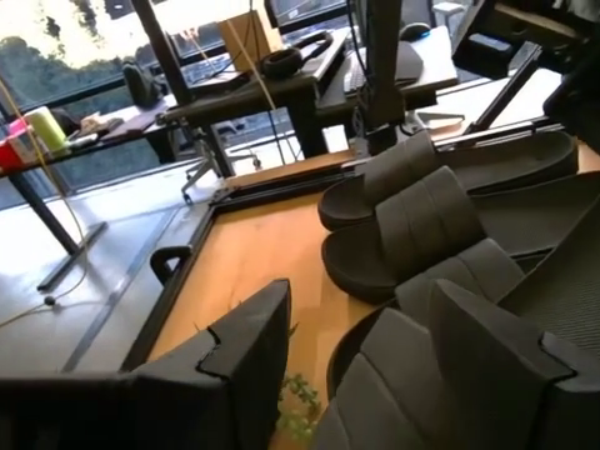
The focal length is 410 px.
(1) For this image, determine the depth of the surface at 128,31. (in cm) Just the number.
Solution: 336.3
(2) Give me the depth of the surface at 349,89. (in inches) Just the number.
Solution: 41.3
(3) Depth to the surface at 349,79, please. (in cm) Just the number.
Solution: 110.5
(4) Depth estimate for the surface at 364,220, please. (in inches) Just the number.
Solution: 14.1
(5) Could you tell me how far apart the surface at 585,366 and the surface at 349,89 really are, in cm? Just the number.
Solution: 106.0
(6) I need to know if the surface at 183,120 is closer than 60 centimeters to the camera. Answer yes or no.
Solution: no
